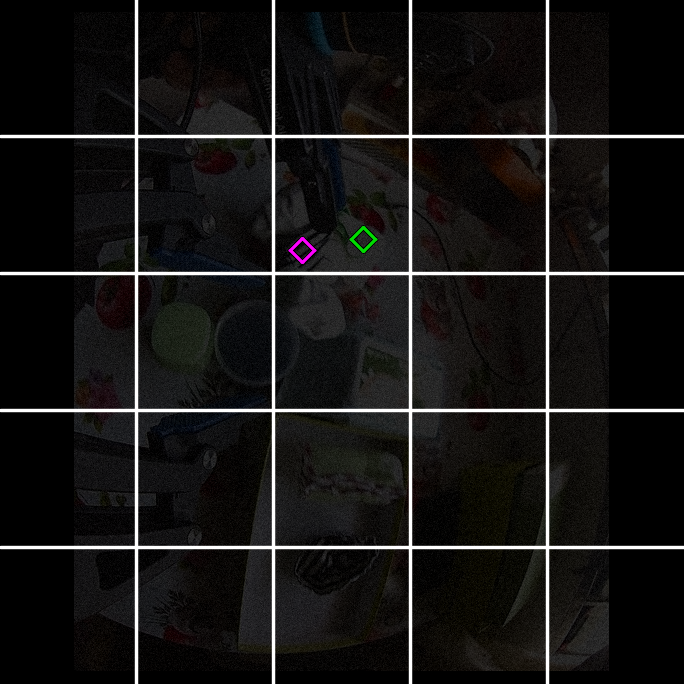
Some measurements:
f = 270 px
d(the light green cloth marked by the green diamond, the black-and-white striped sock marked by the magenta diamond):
9.7 centimetres
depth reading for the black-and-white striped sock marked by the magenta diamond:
26.1 centimetres
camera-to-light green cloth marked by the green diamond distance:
32.2 centimetres
